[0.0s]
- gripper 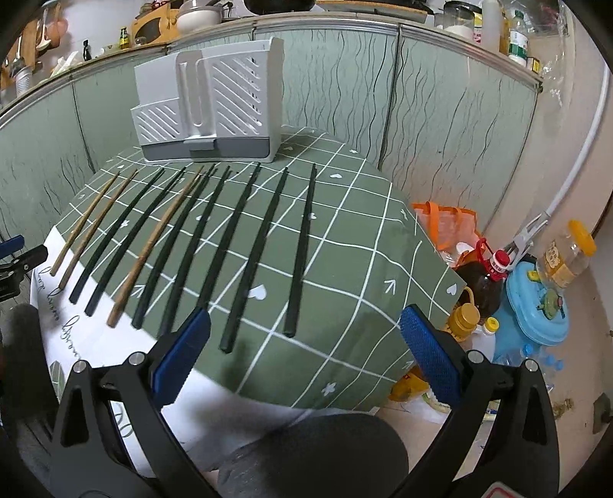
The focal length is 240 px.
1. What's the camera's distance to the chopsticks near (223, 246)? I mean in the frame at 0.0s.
Depth: 19.8 cm.
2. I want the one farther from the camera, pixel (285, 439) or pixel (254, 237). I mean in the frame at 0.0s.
Pixel (254, 237) is further away.
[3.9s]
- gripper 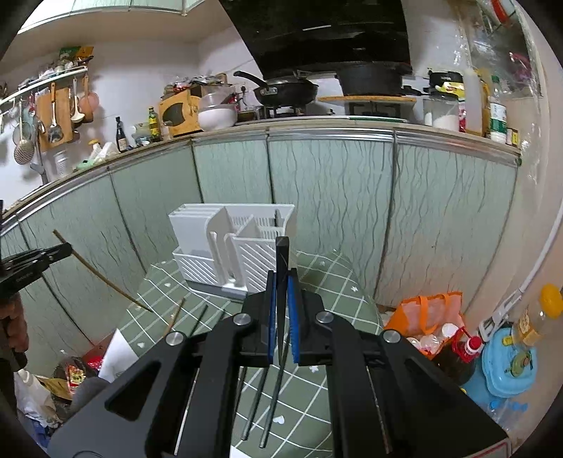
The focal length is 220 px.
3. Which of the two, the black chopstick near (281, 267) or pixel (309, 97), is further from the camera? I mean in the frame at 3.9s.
My answer is pixel (309, 97).
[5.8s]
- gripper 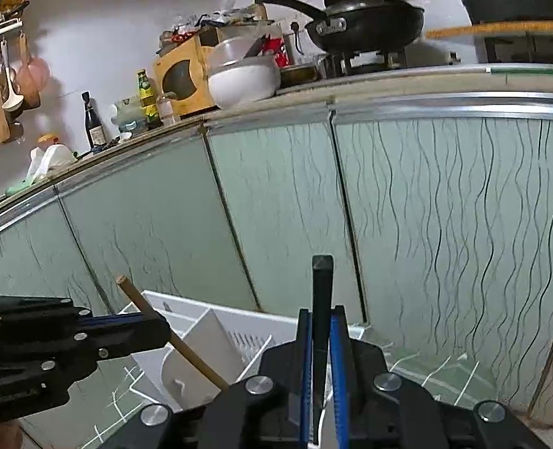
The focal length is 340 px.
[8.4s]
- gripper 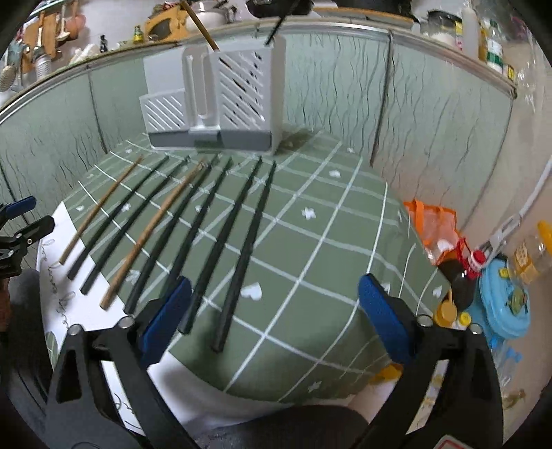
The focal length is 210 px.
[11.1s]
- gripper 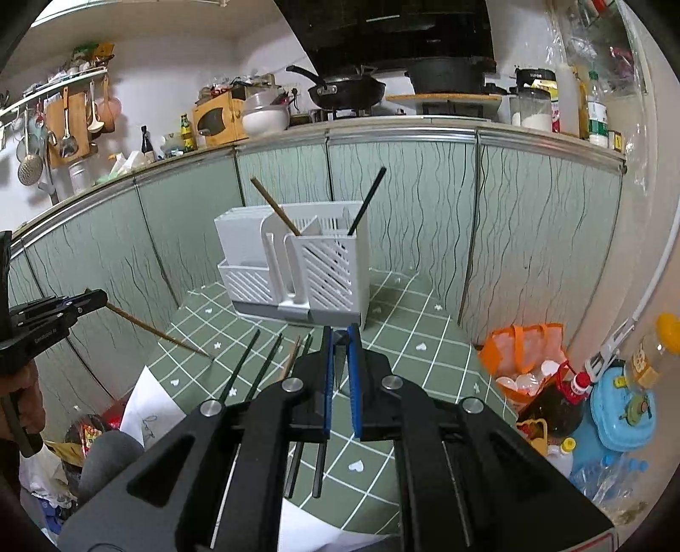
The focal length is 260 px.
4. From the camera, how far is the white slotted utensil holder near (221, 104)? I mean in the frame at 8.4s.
I'd estimate 25.8 cm.
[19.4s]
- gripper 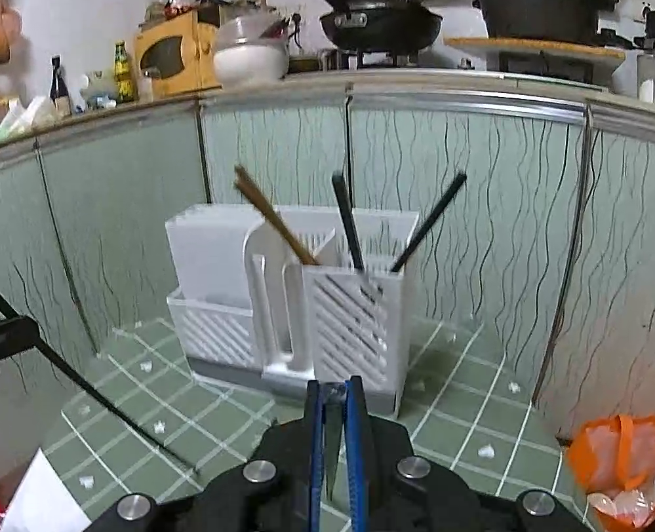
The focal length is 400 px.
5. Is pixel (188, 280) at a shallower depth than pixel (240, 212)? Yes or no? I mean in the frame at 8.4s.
yes
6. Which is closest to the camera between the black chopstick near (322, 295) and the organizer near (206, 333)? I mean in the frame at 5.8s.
It looks like the black chopstick is nearer.
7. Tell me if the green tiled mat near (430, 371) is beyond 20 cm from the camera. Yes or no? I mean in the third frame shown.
yes
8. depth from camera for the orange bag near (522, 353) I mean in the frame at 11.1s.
I'd estimate 51.2 cm.
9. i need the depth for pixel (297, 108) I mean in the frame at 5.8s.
64.5 cm from the camera.
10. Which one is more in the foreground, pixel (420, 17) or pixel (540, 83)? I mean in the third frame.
Pixel (540, 83) is closest.
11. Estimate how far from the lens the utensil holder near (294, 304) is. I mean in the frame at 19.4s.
Around 34.1 cm.
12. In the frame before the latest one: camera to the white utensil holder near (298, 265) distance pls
Looks like 36.4 cm.
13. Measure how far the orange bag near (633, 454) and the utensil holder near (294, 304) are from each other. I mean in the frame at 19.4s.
It comes to 61.6 cm.
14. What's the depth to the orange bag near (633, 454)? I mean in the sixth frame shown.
It's roughly 46.8 cm from the lens.
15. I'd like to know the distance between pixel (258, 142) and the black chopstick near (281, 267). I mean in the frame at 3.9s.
Best guess: 74.0 cm.
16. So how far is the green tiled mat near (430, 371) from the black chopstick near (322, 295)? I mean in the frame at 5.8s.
Around 33.3 cm.
